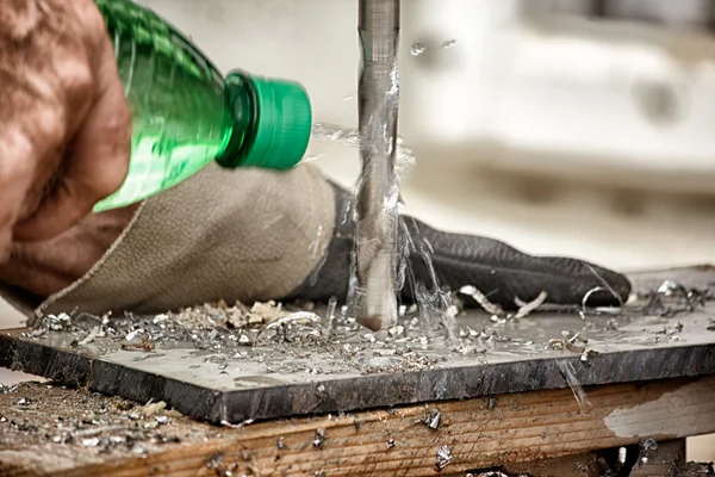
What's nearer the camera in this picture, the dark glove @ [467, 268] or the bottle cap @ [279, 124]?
bottle cap

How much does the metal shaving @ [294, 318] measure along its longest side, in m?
0.021

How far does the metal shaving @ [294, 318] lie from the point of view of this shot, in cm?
70.1

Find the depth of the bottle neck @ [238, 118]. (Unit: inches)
24.5

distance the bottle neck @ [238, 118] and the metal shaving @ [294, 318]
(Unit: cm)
10.8

